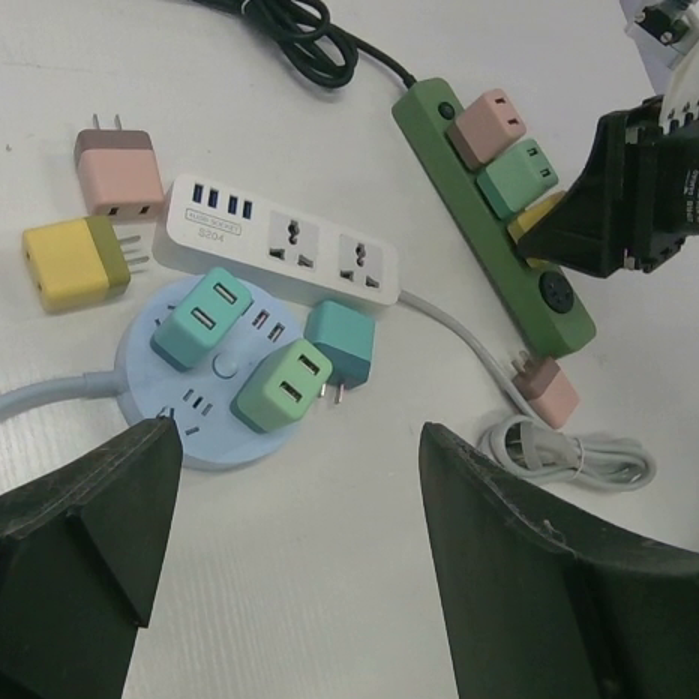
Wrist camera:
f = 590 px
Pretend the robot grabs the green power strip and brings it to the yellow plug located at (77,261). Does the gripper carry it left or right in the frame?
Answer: left
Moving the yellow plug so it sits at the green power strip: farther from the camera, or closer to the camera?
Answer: farther
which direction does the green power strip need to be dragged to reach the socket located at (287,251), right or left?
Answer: left
